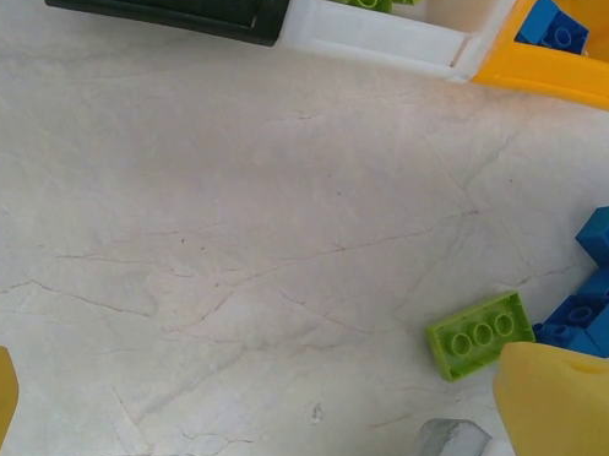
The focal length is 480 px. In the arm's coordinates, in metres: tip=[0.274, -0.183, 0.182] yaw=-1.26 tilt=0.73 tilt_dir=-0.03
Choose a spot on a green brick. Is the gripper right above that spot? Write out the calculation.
Green brick: at (468, 340)
Spot straight below the gripper: (163, 326)
Offset right in the picture ≈ 0.172 m
Offset up in the picture ≈ -0.011 m
Picture right, in the arm's axes = (cos(yaw), sin(yaw)) = (cos(-1.26), sin(-1.26)) = (0.306, -0.952)
Picture up, in the arm's axes = (-sin(yaw), cos(yaw)) = (0.952, 0.306)
Move = offset right × picture right + offset up × picture up = 0.172 × (0.306, -0.952) + (-0.011) × (0.952, 0.306) = (0.042, -0.167) m
Target = tip + move = (0.274, -0.183) + (0.042, -0.167) = (0.316, -0.350) m
Distance to move = √(0.042² + (-0.167)²) = 0.172 m
Lined up (within 0.02 m)? 0.172 ≥ 0.02, so no
